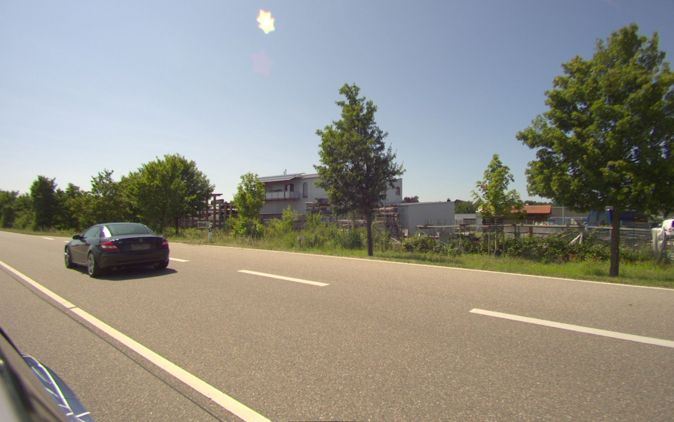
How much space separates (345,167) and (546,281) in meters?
10.4

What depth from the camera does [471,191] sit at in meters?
18.7

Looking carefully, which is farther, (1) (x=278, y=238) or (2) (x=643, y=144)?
(1) (x=278, y=238)

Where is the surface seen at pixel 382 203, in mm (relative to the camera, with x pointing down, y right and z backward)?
(-319, 2398, -16683)

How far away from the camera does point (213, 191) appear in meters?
38.0

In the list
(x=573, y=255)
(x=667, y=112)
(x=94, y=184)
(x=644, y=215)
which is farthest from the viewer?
(x=94, y=184)

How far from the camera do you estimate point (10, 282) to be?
8.12m

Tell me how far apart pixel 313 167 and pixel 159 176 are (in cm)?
1611

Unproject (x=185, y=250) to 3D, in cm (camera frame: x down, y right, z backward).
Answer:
(83, -304, -730)

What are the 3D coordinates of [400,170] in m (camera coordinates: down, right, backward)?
(-1.95, 3.51, -17.79)

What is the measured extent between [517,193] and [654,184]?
9257 millimetres

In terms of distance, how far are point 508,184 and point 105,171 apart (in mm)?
36614

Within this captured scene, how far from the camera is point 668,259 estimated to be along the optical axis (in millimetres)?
15669

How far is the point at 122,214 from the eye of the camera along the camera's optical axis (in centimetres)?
3553

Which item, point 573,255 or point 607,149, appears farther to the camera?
point 573,255

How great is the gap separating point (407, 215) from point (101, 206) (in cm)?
3486

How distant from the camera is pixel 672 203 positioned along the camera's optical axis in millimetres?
9653

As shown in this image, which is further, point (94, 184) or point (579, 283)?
point (94, 184)

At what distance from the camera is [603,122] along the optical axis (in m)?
10.0

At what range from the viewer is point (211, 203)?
43.8m

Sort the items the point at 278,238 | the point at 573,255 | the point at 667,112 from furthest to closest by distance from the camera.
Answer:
the point at 278,238
the point at 573,255
the point at 667,112

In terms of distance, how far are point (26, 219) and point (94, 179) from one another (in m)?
17.1

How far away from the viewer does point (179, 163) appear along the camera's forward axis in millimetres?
33767
